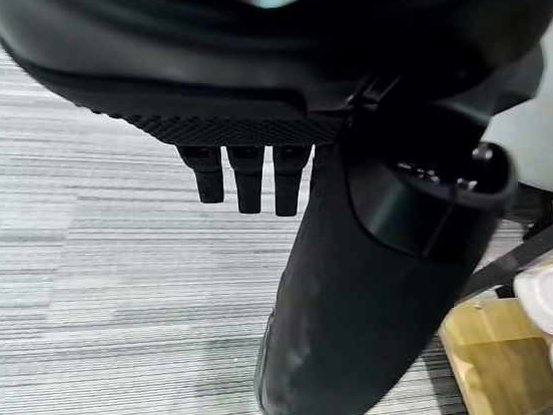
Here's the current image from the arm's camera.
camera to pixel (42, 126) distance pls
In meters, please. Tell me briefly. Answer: The distance between the lens and pixel (42, 126) is 0.67 meters.
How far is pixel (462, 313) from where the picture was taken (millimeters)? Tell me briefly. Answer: Pixel (462, 313) has a depth from the camera of 561 millimeters.
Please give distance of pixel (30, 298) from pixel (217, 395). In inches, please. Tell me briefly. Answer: The distance from pixel (30, 298) to pixel (217, 395) is 13 inches.
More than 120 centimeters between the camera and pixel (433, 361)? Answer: Nope.
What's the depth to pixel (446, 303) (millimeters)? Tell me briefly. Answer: The z-distance from the camera to pixel (446, 303) is 64 millimeters.
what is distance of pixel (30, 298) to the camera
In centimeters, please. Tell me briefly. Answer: From the viewpoint of this photo, pixel (30, 298) is 50 centimeters away.
